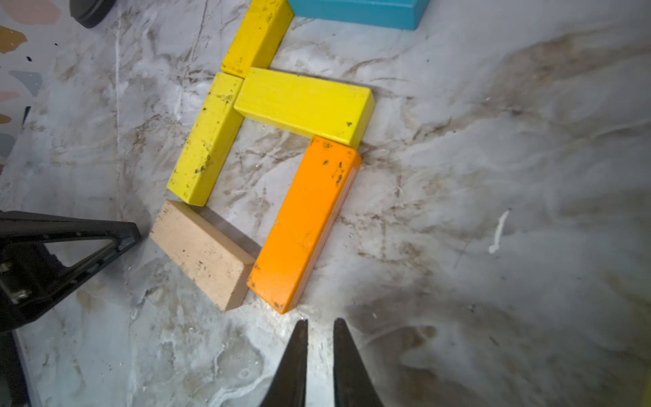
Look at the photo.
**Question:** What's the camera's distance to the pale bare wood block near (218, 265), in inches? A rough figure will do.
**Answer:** About 5 inches

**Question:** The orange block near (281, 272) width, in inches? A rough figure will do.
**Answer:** About 1 inch

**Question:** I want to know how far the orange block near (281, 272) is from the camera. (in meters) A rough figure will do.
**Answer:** About 0.12 meters

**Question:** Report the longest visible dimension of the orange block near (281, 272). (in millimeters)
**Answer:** About 85 millimeters

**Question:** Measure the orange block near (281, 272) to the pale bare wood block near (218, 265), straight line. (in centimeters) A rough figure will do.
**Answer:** About 4 centimeters

